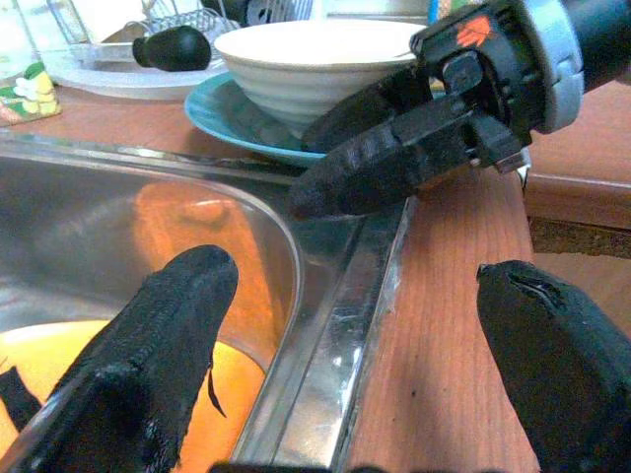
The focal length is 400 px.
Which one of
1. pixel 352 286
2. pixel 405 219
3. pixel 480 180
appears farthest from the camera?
pixel 480 180

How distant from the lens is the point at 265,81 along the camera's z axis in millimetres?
230

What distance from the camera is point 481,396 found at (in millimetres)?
137

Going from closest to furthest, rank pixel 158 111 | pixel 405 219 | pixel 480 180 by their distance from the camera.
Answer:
pixel 405 219
pixel 480 180
pixel 158 111

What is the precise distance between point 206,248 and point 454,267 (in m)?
0.131

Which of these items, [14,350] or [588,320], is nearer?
[588,320]

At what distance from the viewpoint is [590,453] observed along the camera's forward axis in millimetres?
62

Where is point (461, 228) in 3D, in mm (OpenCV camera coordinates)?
(77, -6, 214)

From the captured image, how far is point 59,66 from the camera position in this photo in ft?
1.474

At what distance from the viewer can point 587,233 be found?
28.7cm

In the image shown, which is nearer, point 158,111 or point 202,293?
point 202,293

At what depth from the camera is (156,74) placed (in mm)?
408

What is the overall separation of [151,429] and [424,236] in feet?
0.559

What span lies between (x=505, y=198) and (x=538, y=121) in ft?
0.317

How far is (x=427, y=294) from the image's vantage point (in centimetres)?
17.7

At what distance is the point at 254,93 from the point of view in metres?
0.247

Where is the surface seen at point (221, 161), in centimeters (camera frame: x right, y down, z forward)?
(-6.7, -5.4, 27.6)

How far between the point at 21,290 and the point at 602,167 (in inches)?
19.01

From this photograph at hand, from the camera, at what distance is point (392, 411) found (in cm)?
13.5

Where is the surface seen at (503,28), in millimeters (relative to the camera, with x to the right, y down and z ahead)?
(65, -74, 139)

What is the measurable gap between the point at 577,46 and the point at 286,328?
0.144 meters

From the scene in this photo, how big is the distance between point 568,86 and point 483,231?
0.294 ft
